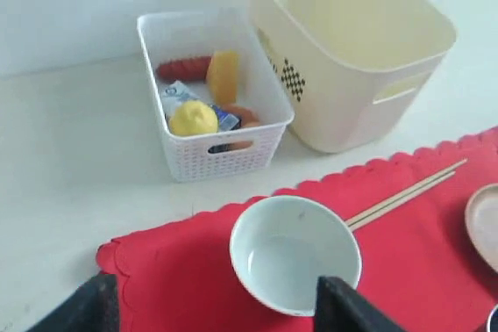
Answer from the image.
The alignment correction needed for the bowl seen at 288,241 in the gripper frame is 7.7 cm right and 14.3 cm down.
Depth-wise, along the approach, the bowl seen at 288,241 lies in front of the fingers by 31.9 cm.
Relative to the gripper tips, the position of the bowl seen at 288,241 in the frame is higher.
